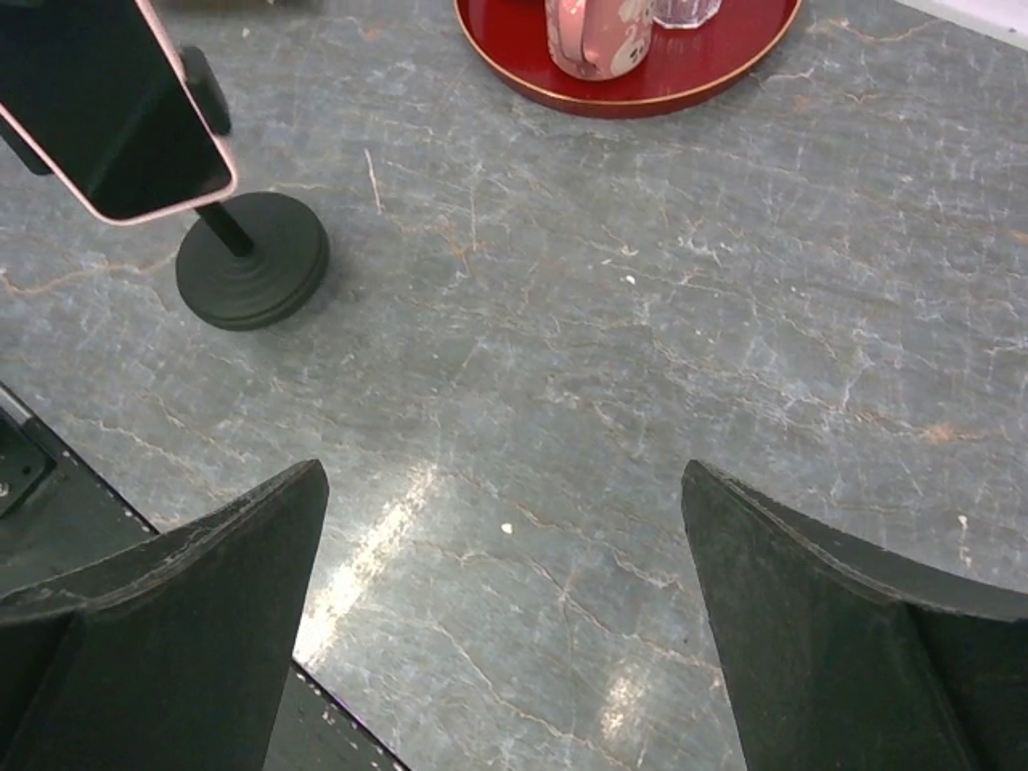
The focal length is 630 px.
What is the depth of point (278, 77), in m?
0.576
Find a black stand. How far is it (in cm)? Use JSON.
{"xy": [251, 264], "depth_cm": 44.7}
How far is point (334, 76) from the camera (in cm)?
56.9
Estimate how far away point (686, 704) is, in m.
0.373
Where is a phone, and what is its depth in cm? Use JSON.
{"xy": [93, 95], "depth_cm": 26.7}
